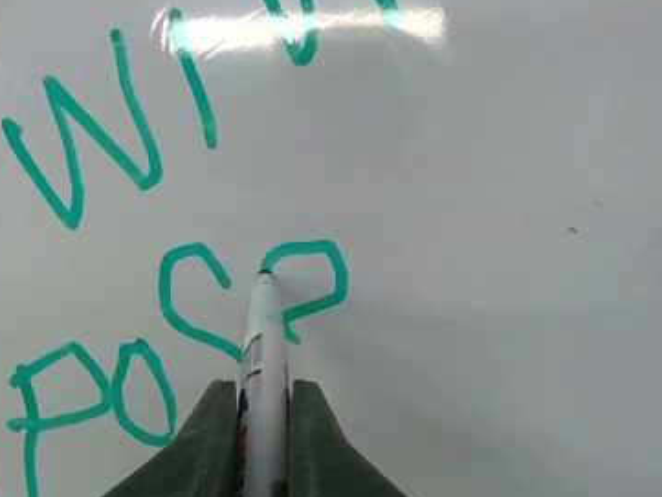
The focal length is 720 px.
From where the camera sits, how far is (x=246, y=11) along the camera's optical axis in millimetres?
169

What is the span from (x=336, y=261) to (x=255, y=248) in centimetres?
2.1

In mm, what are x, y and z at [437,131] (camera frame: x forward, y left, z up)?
(175, -25, 28)

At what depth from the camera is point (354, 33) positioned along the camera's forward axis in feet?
0.558

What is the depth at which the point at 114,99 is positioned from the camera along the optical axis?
17.4 cm

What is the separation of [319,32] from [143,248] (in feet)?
0.224

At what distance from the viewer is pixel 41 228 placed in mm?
181

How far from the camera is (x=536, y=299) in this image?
185 millimetres

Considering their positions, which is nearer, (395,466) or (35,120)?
(35,120)

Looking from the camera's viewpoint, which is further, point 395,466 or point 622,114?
point 395,466

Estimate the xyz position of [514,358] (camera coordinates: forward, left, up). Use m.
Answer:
(0.189, -0.048, -0.029)

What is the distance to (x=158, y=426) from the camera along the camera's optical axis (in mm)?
194

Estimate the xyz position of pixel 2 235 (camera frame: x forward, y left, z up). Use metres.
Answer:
(0.181, 0.084, 0.003)

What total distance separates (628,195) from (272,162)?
0.285 feet

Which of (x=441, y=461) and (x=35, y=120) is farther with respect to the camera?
(x=441, y=461)

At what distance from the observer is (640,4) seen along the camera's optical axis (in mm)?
169

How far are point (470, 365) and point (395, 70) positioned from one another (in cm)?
7.7

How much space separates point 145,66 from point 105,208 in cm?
3.6

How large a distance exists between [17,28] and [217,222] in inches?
2.57

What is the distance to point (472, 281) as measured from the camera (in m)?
0.184

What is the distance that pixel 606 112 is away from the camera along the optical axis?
0.572 feet
